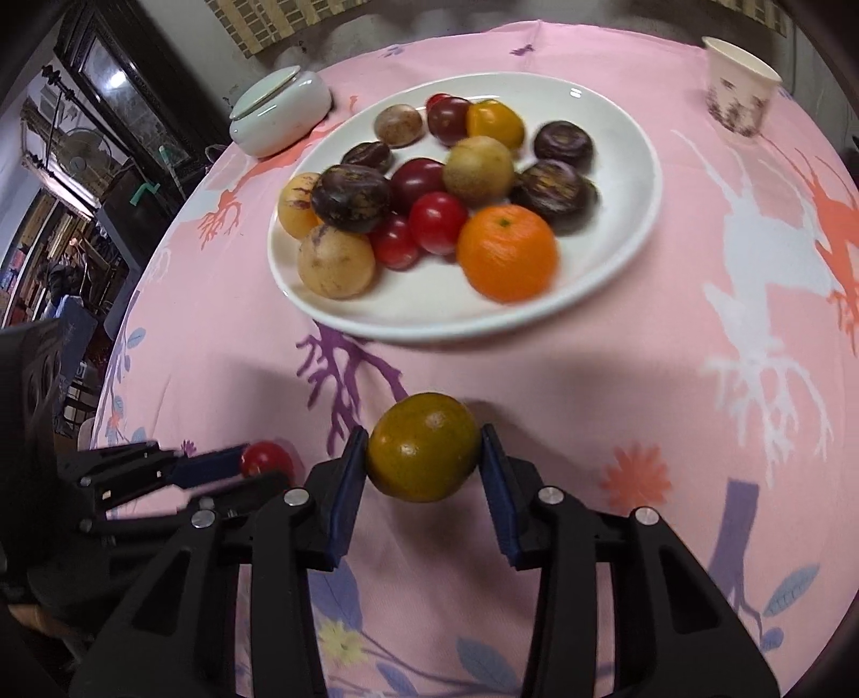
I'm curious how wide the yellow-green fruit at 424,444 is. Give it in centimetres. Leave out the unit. 3.7
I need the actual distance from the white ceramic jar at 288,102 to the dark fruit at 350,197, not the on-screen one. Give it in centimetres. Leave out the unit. 28.2
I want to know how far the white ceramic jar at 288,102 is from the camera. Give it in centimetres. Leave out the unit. 27.2
